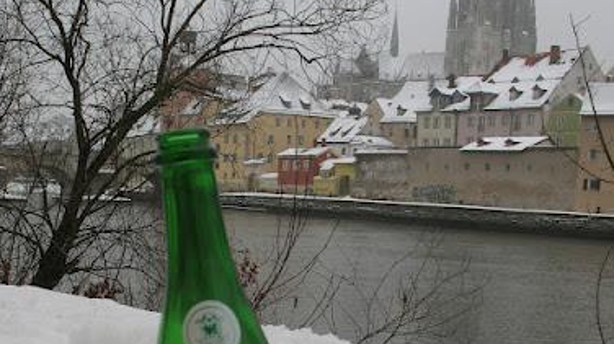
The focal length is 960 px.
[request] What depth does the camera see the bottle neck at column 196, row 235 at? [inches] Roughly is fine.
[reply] about 21 inches
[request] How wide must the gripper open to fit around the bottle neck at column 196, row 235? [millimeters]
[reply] about 33 millimeters
